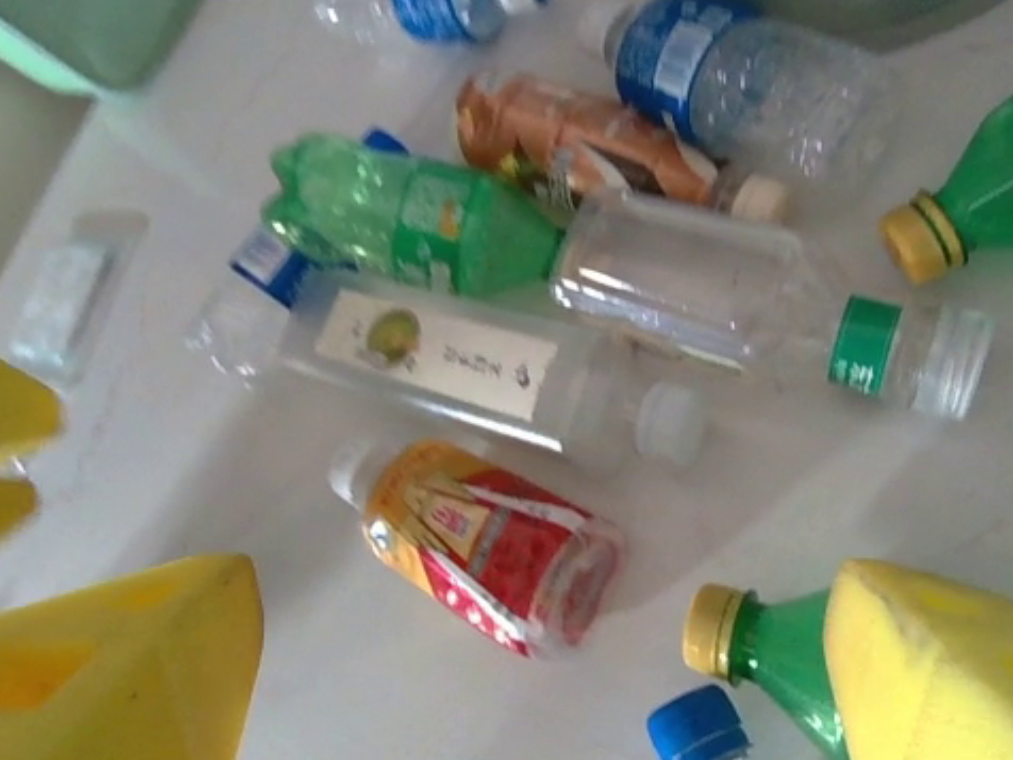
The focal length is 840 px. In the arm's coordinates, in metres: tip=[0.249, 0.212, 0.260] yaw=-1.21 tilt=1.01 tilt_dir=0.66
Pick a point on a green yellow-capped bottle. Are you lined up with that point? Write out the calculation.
Green yellow-capped bottle: pixel (760, 643)
Going straight down, the gripper lands at: (812, 684)
Offset right in the picture: about -0.015 m
Offset up in the picture: about 0.013 m
Picture right, in the arm's axes = (cos(yaw), sin(yaw)) = (cos(-1.21), sin(-1.21)) = (0.353, -0.936)
Picture up, in the arm's axes = (-sin(yaw), cos(yaw)) = (0.936, 0.353)
Move = offset right * picture right + offset up * picture up = -0.015 * (0.353, -0.936) + 0.013 * (0.936, 0.353) = (0.007, 0.019) m
Goal = tip + move = (0.249, 0.212) + (0.007, 0.019) = (0.256, 0.231) m
Distance to move = sqrt(0.007^2 + 0.019^2) = 0.02025 m
Lined up (within 0.02 m)? 0.02025 >= 0.02, so no
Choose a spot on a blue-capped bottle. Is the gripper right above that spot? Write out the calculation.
Blue-capped bottle: pixel (707, 735)
Going straight down, the gripper lands at: (812, 684)
Offset right in the picture: about -0.035 m
Offset up in the picture: about -0.014 m
Picture right, in the arm's axes = (cos(yaw), sin(yaw)) = (cos(-1.21), sin(-1.21)) = (0.353, -0.936)
Picture up, in the arm's axes = (-sin(yaw), cos(yaw)) = (0.936, 0.353)
Move = offset right * picture right + offset up * picture up = -0.035 * (0.353, -0.936) + (-0.014) * (0.936, 0.353) = (-0.025, 0.028) m
Goal = tip + move = (0.249, 0.212) + (-0.025, 0.028) = (0.224, 0.240) m
Distance to move = sqrt((-0.025)^2 + 0.028^2) = 0.038 m
Lined up (within 0.02 m)? 0.038 >= 0.02, so no
